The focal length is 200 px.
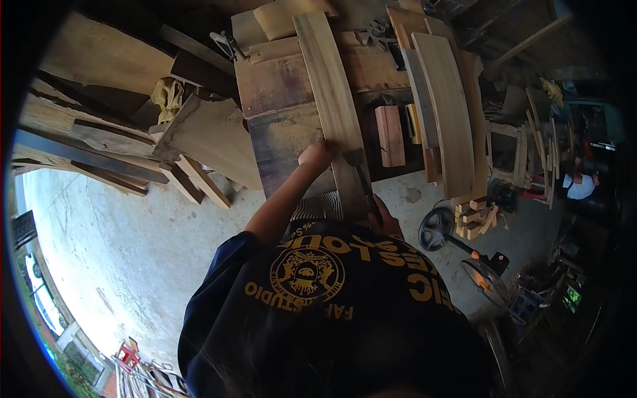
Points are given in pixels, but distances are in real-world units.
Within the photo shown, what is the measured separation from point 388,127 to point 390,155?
0.08 meters

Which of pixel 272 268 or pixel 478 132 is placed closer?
pixel 272 268

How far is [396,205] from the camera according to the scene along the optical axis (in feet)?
4.82

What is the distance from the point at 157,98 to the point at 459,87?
1231mm

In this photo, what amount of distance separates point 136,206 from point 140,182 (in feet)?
0.92

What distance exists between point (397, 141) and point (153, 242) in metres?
1.95

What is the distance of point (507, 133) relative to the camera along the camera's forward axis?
104.6 centimetres

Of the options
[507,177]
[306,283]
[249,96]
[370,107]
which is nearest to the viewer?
[306,283]

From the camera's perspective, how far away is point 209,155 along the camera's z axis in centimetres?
81.1

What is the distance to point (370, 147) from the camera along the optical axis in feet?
1.94

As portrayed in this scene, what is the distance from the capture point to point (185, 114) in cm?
55.8

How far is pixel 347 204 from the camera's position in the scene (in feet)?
1.97

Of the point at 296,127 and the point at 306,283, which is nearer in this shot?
the point at 306,283

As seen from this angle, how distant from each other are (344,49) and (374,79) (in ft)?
0.42

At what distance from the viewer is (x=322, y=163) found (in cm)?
49.4

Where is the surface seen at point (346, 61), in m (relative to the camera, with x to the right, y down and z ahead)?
(0.075, -0.395, 0.481)

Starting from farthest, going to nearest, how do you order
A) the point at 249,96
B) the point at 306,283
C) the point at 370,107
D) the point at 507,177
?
the point at 507,177 → the point at 370,107 → the point at 249,96 → the point at 306,283

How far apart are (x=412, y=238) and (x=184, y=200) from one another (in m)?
1.83

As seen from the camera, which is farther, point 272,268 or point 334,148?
point 334,148

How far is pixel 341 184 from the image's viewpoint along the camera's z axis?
1.911ft

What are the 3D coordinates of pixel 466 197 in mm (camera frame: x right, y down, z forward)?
(581, -8, 661)

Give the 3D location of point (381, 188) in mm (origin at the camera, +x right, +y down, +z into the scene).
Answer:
(440, -81, 1424)

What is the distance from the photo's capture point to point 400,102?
1.845 ft
